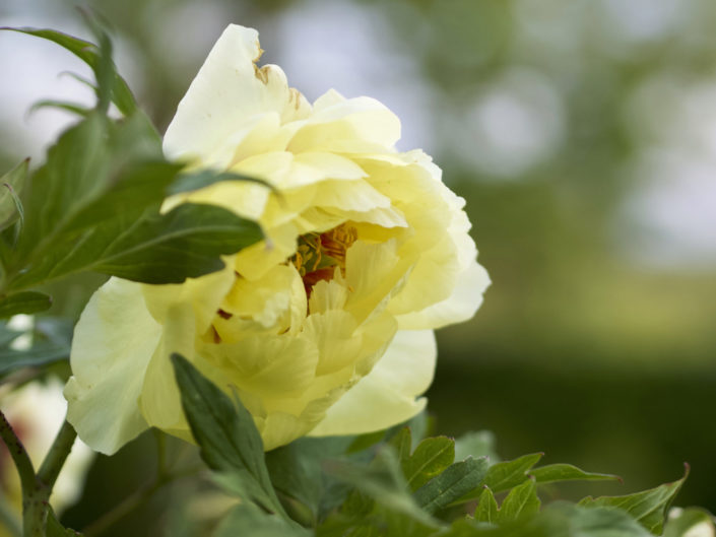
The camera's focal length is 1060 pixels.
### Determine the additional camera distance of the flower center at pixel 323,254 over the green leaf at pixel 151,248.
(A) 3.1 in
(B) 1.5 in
(A) 3.1 in

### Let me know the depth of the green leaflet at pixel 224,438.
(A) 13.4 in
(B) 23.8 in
(A) 13.4 in

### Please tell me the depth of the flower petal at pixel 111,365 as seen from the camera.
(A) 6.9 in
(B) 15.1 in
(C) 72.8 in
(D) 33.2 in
(B) 15.1 in

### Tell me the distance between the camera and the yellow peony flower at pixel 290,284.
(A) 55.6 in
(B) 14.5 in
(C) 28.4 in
(B) 14.5 in

